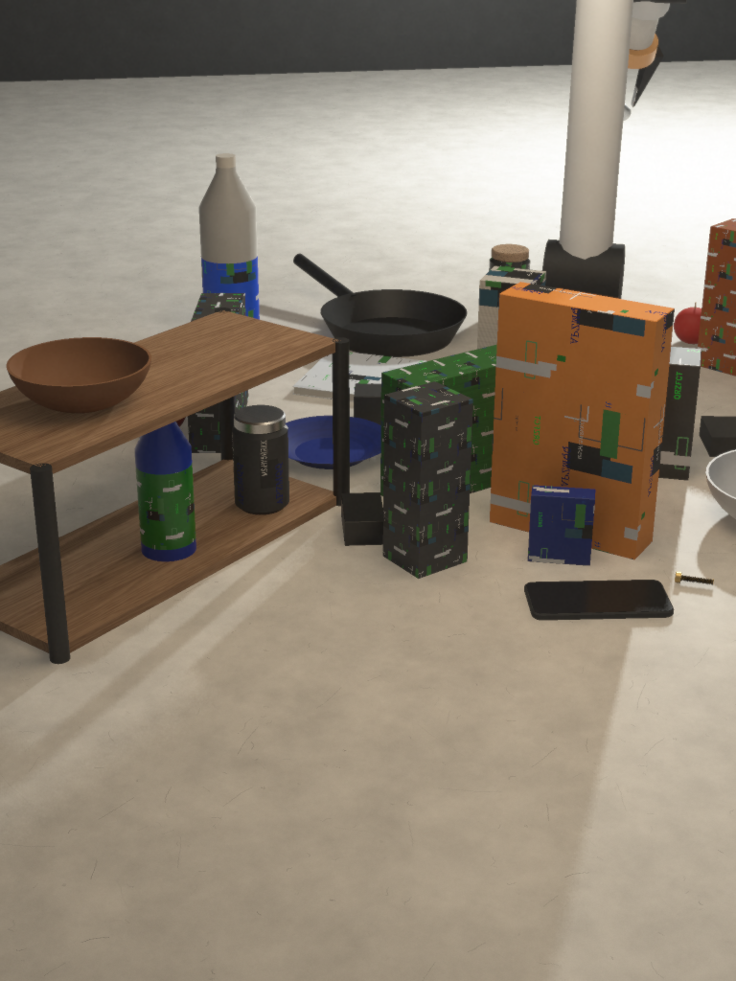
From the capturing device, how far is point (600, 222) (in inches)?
83.69

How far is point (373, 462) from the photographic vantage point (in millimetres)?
1945

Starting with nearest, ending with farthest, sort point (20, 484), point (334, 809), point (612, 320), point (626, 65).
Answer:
point (334, 809) < point (612, 320) < point (20, 484) < point (626, 65)

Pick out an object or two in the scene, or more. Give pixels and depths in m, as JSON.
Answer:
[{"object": "pan", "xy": [387, 317], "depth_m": 2.484}, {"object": "phone", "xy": [598, 600], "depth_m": 1.591}]

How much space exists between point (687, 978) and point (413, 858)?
24.2 cm

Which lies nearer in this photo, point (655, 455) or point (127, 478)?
point (655, 455)

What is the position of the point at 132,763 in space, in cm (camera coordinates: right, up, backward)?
(-21.4, -24.8, -133.1)

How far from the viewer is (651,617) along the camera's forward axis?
61.82 inches

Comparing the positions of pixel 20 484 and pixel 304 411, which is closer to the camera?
pixel 20 484

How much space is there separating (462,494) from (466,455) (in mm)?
47

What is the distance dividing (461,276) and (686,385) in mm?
944

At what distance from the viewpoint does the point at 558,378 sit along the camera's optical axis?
65.31 inches

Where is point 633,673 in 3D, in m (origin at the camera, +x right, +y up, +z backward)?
(0.268, -0.184, -1.473)

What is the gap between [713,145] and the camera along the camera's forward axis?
12.417ft

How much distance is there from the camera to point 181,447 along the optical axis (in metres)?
1.618

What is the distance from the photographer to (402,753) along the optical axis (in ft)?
4.416

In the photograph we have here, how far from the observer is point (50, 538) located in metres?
1.425

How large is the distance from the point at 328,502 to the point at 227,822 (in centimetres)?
62.0
